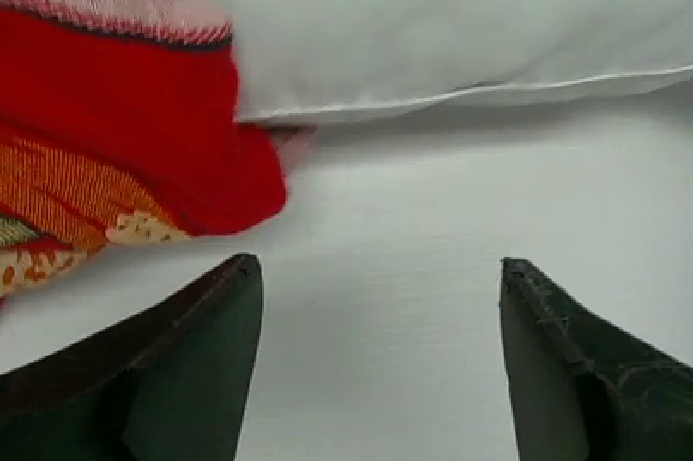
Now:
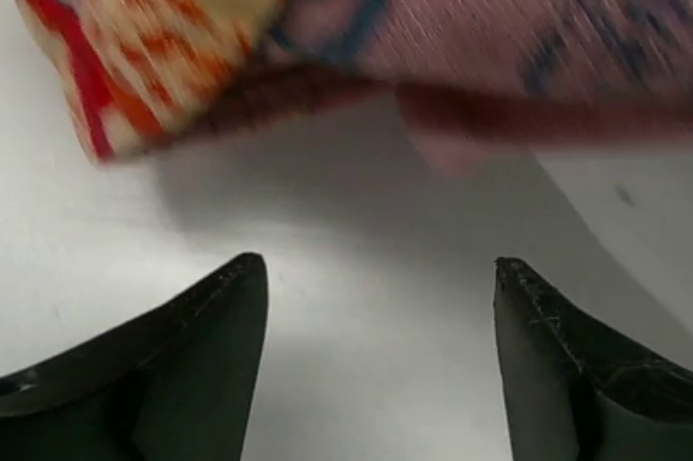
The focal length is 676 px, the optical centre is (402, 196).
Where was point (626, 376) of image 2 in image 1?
on the gripper
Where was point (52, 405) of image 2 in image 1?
on the gripper
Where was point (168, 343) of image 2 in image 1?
on the gripper
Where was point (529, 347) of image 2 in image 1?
on the gripper
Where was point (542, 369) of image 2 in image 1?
on the gripper
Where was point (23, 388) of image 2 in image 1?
on the gripper
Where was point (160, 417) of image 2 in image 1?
on the gripper
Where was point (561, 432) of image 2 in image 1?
on the gripper
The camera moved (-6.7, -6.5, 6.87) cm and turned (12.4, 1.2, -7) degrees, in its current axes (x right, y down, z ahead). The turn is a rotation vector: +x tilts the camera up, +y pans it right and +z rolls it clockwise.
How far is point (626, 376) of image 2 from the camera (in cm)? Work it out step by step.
Same point in image 1: it moves with the camera, so can't triangulate
Depth: about 8.2 cm
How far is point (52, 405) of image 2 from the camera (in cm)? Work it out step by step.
Same point in image 1: it moves with the camera, so can't triangulate
Depth: about 6.9 cm
